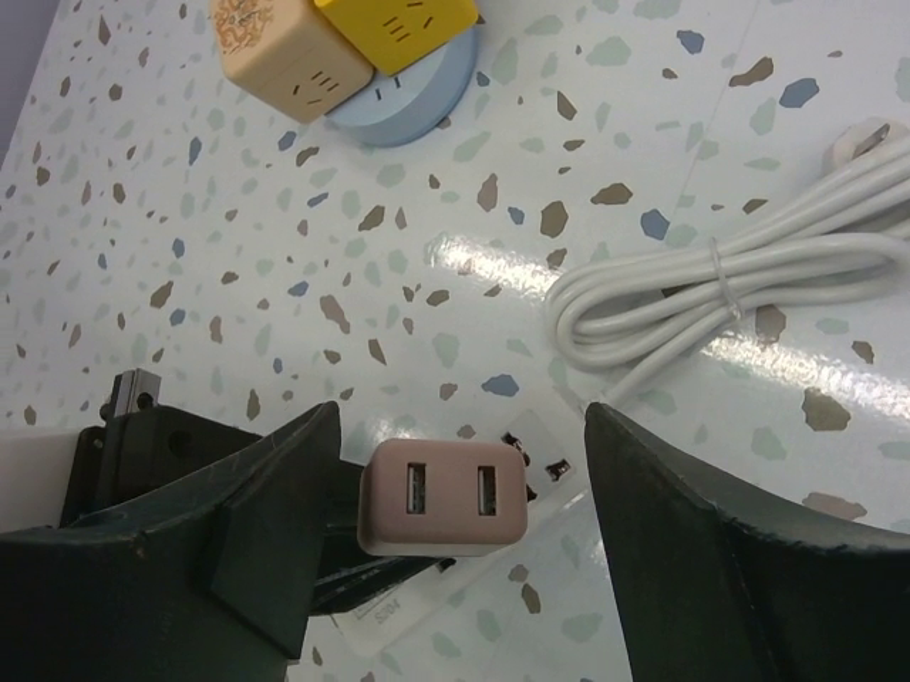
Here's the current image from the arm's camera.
Imagine someone sliding the yellow cube at (x=393, y=31) over to the white power strip at (x=558, y=469). Right or left, in the image? Right.
if the fingers only open to 5 cm, is the light-blue plug at (x=395, y=110) too wide for them? Return a boolean. False
State whether the white power strip at (x=558, y=469) lies to the right or left of the light-blue plug at (x=395, y=110) as seen in the image. Right.
On screen, must the white power strip at (x=558, y=469) move down or up to reach the yellow cube at (x=393, y=31)? Up.
To reach the white power strip at (x=558, y=469) in this image, which way should the light-blue plug at (x=395, y=110) go vertically? Down.
